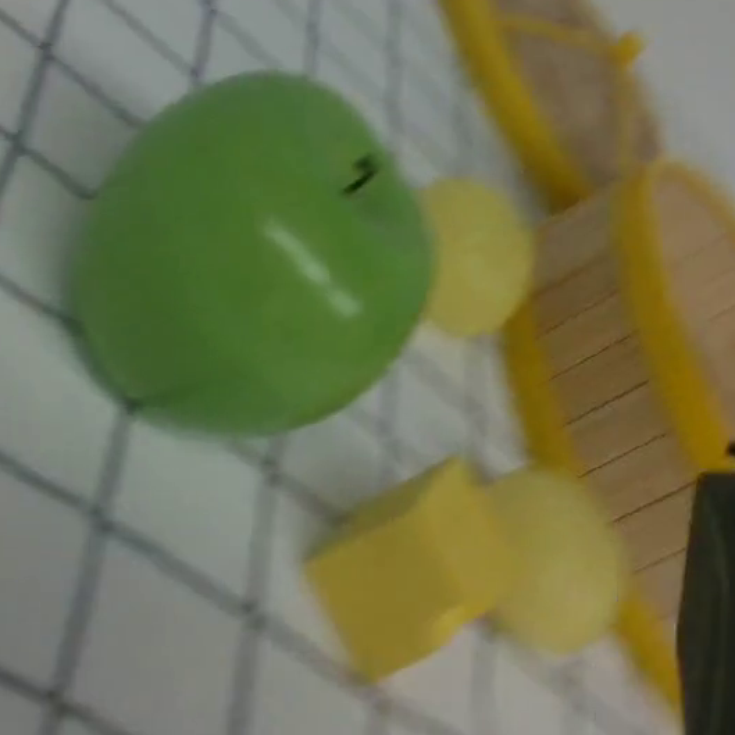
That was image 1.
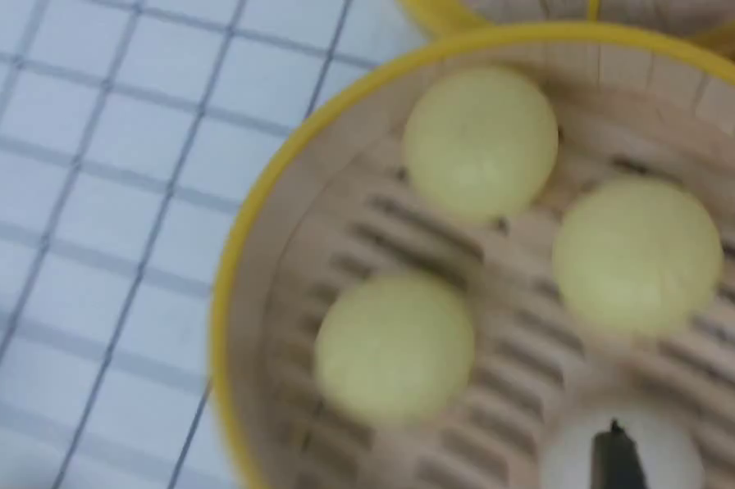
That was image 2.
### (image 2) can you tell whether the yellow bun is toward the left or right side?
right

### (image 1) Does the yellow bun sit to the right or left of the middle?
right

